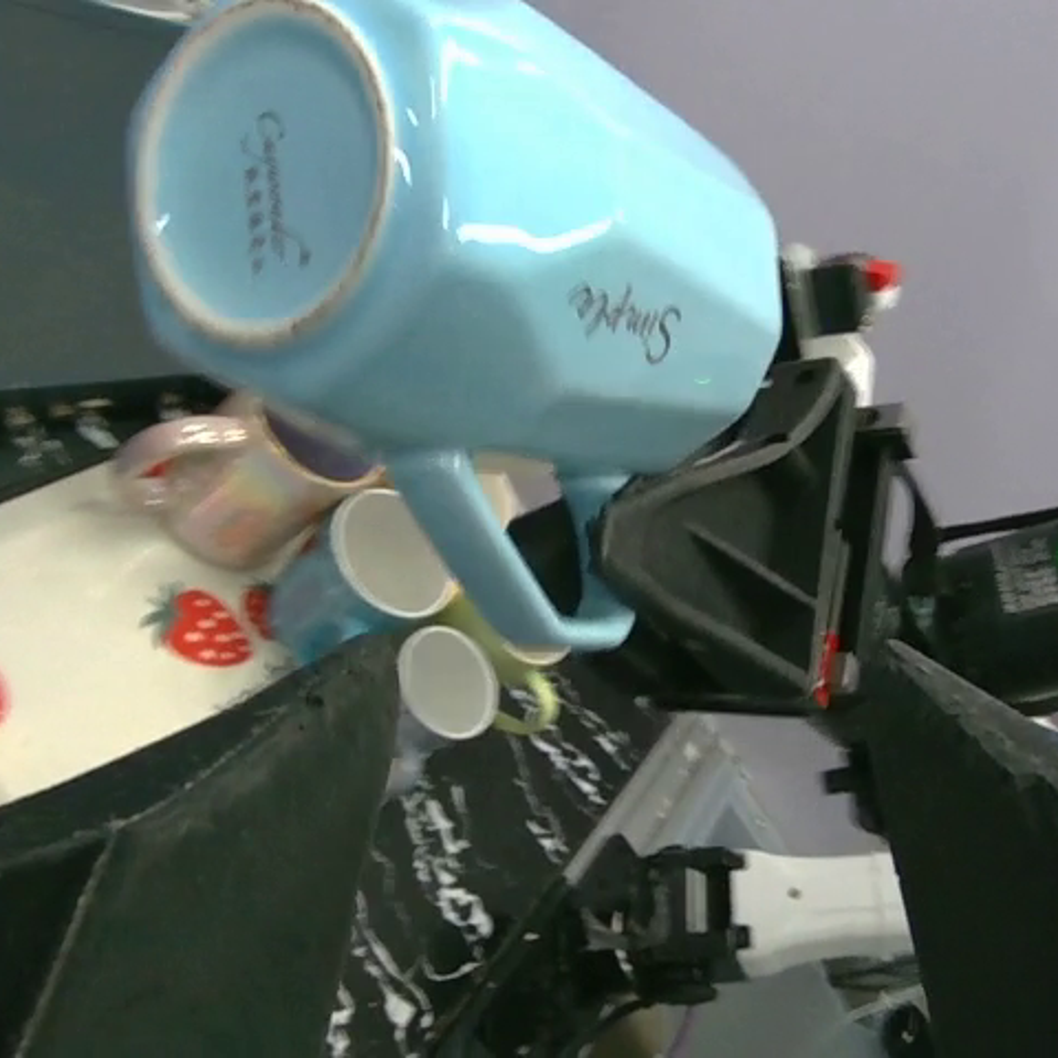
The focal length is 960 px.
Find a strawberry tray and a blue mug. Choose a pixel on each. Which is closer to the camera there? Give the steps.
Strawberry tray: pixel (38, 638), depth ≈ 48.1 cm
Blue mug: pixel (455, 243), depth ≈ 12.4 cm
Depths: 12.4 < 48.1
Answer: blue mug
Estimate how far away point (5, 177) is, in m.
0.535
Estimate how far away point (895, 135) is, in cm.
66.0
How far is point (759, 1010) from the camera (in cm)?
75.8
